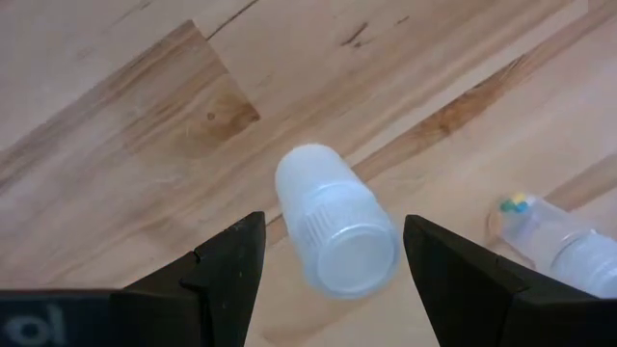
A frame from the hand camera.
Compared with the fingertips, the white bottle at <571, 252> sits off to the side by 0.115 m right.
The TCP, moving up or down in the tool frame to center on the white bottle at <571, 252>, needs to go 0.030 m down.
To be level with the white bottle at <571, 252>, the gripper must still advance 0.031 m.
